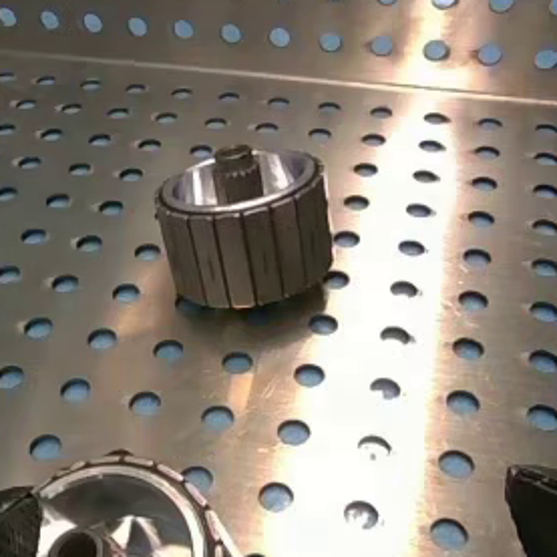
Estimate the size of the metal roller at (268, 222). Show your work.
Real span ~ 3.6 cm
Opposite edges: (164, 236), (325, 215)
Apparent span = sqrt((325 - 164)**2 + (236 - 215)**2) = 162 px
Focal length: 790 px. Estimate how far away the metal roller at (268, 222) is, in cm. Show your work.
Depth = focal length * real span / apparent span = 790 * 3.6 / 162 = 17.6 cm
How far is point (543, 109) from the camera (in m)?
0.230
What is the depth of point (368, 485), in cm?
14.7
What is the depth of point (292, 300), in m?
0.183
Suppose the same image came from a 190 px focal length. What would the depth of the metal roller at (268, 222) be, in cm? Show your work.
Depth = focal length * real span / apparent span = 190 * 3.6 / 162 = 4.2 cm
